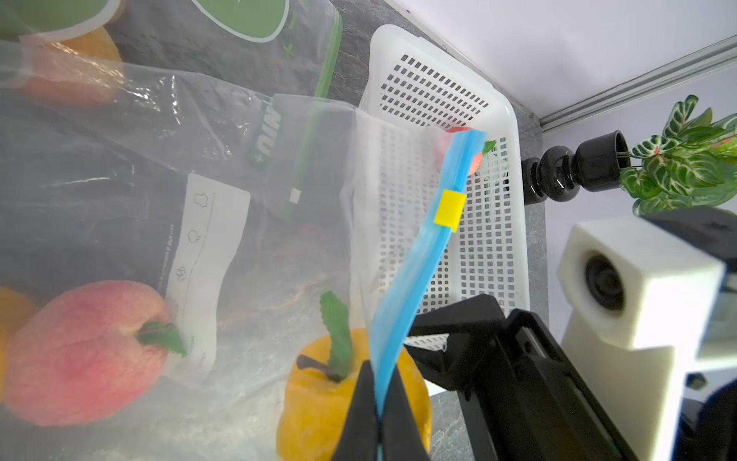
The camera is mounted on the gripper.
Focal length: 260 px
The surface at (544, 24) or the surface at (589, 284), farther from camera? Return JSON. -> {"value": "surface at (544, 24)"}
Which of the surface at (503, 274) or the surface at (593, 68) is the shorter distance from the camera? Return JSON. -> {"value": "surface at (503, 274)"}
How far into the scene is the surface at (247, 20), counting from the camera, in inches? Return JSON. -> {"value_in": 10.7}
Can you tell how far the surface at (513, 77) is from the camera, in inches? Return JSON. -> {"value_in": 22.8}
distance from camera to the surface at (407, 425), in inches? Return JSON. -> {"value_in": 2.6}
I'm wondering how far the surface at (513, 77) is from the surface at (503, 274). Report lengths in inches. Return JSON. -> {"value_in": 17.6}
What is the true 3D distance from the surface at (407, 425) to the surface at (589, 284), in inches? Return JSON. -> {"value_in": 2.5}
